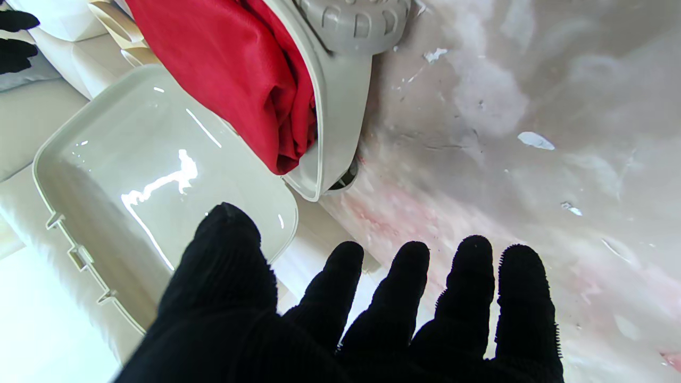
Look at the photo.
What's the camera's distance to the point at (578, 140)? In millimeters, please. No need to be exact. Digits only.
133
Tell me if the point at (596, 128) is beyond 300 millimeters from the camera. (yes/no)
No
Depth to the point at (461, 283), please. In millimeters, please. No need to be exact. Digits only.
113
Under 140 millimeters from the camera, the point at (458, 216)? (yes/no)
No
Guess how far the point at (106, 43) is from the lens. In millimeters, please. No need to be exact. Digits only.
642
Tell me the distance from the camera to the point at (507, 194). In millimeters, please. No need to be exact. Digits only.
183
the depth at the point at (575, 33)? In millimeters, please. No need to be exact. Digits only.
110
